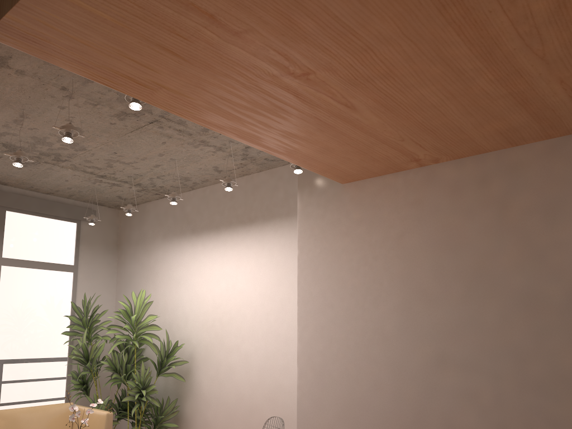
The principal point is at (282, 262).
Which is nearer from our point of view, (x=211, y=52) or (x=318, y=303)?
(x=211, y=52)

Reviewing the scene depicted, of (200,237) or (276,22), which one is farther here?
(200,237)

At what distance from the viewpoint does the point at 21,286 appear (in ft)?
20.4

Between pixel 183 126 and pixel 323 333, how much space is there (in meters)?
2.16

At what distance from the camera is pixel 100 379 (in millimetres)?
6924

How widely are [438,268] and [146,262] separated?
4536mm

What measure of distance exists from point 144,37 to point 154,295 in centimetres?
495

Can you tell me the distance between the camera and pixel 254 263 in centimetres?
545

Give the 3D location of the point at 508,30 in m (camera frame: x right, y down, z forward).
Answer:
(0.88, -0.90, 1.91)

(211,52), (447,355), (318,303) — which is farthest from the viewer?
(318,303)

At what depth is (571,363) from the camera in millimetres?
2775

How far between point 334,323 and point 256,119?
5.78 feet

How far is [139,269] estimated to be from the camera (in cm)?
688

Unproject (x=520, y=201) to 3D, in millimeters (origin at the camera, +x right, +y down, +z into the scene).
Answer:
(1469, -377, 3043)

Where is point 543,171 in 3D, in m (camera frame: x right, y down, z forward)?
(1.58, -0.55, 2.98)

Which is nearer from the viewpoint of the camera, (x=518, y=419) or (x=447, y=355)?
(x=518, y=419)

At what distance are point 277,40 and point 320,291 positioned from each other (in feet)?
7.51

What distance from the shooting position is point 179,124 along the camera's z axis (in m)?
4.27

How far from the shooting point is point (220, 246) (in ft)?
19.2

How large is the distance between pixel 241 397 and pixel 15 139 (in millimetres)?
3425

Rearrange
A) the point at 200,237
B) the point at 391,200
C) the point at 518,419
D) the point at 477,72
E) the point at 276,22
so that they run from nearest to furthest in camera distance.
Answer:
the point at 276,22
the point at 477,72
the point at 518,419
the point at 391,200
the point at 200,237

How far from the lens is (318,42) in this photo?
1994 mm

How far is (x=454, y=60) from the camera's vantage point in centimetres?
212
